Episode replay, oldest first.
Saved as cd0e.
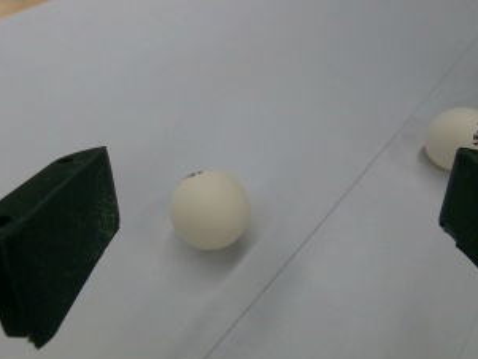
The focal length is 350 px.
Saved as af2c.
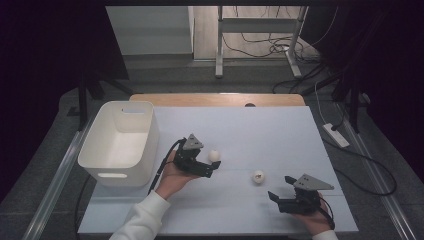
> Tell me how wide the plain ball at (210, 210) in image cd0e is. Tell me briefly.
The plain ball at (210, 210) in image cd0e is roughly 3.8cm across.
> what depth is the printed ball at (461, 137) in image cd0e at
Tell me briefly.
From the lens, the printed ball at (461, 137) in image cd0e is about 20.4cm away.
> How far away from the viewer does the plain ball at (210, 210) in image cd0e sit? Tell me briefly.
The plain ball at (210, 210) in image cd0e sits 16.0cm from the camera.
